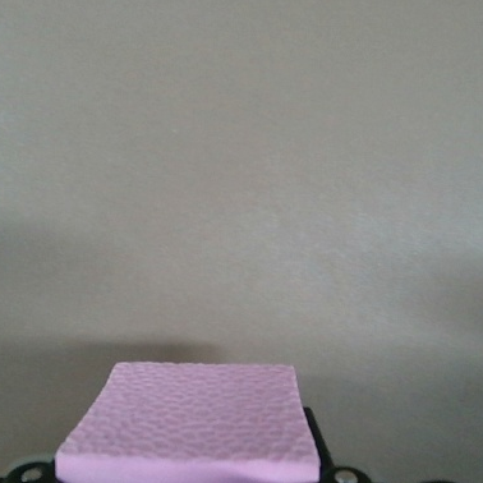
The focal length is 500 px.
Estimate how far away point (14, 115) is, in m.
0.198
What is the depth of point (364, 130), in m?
0.219
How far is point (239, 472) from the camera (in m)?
0.111
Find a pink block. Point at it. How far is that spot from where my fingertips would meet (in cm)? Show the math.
Where the fingertips would meet: at (201, 445), depth: about 16.4 cm
Pink block: at (205, 447), depth: about 11.5 cm
Ahead = object depth - fingertip depth = 11.5 - 16.4 = -4.9 cm
Right of the fingertips: about 0.4 cm
Down from the fingertips: about -1.8 cm
Total distance = sqrt(ahead^2 + right^2 + down^2) = sqrt((-4.9)^2 + 0.4^2 + (-1.8)^2) = 5.2 cm
